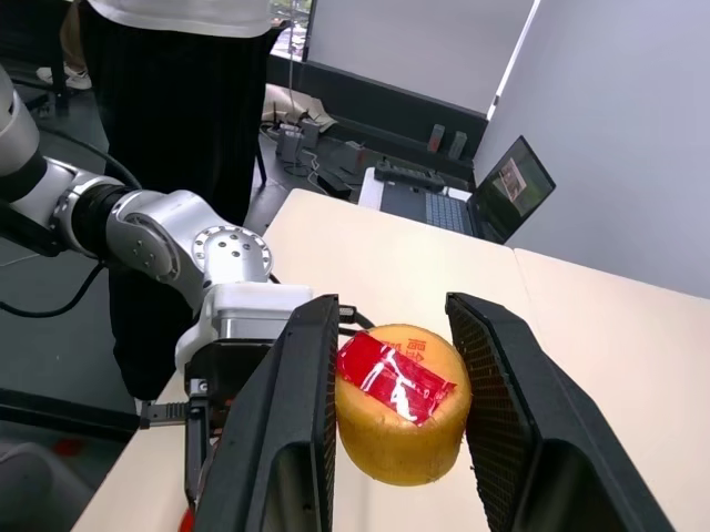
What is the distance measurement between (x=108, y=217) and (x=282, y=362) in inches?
11.18

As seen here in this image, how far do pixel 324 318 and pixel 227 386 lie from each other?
13.4 centimetres

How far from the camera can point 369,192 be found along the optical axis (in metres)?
1.03

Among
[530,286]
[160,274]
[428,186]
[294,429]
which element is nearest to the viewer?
[294,429]

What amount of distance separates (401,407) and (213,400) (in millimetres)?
151

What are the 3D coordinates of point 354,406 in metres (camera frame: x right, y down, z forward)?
(0.001, 0.026, 0.078)

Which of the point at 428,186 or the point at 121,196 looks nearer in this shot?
the point at 121,196

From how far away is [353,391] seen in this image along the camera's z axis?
0.262 feet

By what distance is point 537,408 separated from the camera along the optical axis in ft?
0.20

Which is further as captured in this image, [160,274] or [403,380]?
[160,274]

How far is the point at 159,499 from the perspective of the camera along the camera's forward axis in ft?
0.93

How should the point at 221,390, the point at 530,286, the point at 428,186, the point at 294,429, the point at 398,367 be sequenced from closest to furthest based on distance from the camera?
the point at 294,429 → the point at 398,367 → the point at 221,390 → the point at 530,286 → the point at 428,186

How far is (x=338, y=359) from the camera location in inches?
3.37

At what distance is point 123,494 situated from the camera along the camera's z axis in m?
0.28

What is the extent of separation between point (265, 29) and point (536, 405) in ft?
2.39

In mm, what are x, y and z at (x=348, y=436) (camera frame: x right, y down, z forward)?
(0, 32, 81)

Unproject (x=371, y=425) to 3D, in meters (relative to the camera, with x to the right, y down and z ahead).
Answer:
(0.004, 0.028, 0.076)

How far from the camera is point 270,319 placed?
0.21 metres

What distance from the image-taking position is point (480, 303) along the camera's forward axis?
3.59 inches

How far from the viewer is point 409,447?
7.5 cm

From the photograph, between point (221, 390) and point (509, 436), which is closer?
point (509, 436)

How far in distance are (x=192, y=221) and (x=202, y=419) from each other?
141 millimetres

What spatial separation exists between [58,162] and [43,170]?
19 millimetres
